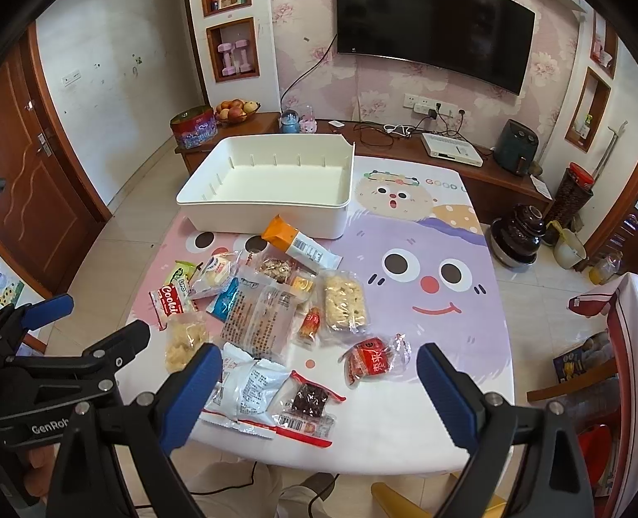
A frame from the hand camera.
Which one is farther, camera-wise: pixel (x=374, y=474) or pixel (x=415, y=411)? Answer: Pixel (x=415, y=411).
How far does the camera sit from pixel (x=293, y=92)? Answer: About 127.7 cm.
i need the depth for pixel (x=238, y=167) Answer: About 58.4 cm.
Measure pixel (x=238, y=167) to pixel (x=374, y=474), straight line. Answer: About 66.4 cm.
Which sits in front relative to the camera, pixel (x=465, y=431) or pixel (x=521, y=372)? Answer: Pixel (x=465, y=431).
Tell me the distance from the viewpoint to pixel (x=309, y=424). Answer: About 26.2 cm.
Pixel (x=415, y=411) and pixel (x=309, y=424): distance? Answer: About 13.5 cm.
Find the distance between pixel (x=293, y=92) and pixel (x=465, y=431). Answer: About 162.2 cm.
